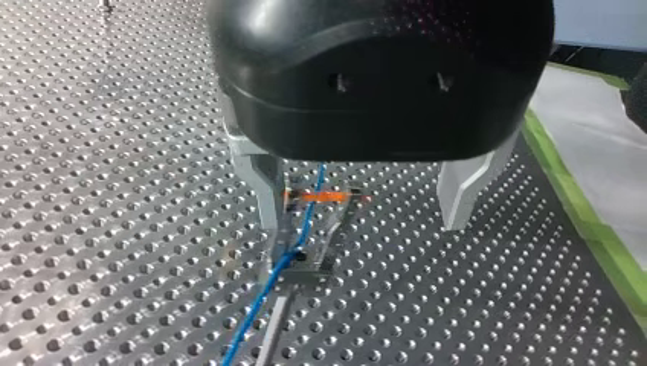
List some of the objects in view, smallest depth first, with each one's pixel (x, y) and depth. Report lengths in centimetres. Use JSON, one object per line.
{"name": "green tape", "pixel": [603, 241], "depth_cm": 48.5}
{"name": "white paper sheet", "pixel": [585, 118], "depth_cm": 71.4}
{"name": "green tape", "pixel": [618, 83], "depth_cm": 87.3}

